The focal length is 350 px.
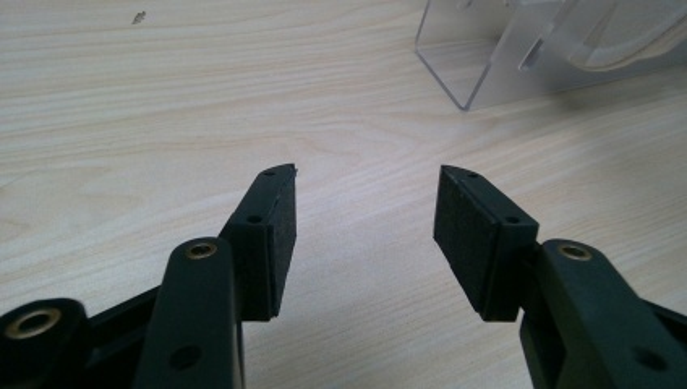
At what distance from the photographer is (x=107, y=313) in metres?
0.066

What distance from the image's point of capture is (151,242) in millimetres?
145

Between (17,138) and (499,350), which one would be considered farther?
(17,138)

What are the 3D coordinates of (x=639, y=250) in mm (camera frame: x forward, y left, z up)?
(176, -149, -28)

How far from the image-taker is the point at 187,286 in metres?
0.062

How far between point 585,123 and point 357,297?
0.193 metres

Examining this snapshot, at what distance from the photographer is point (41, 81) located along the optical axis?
7.33 inches

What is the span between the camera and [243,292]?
80 mm

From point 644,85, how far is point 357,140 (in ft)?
0.766

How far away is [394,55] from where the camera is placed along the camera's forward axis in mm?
240

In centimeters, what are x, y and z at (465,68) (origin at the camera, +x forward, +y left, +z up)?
(23.9, -8.3, 8.6)

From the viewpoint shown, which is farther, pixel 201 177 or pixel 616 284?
pixel 201 177

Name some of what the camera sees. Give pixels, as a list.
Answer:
- clear acrylic stand (477, 68)

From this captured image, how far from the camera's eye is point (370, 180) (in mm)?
178

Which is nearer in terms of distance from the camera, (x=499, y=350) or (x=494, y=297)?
(x=494, y=297)

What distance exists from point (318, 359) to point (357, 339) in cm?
1.6

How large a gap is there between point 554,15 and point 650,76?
0.527 feet

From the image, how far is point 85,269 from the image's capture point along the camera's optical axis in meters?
0.136
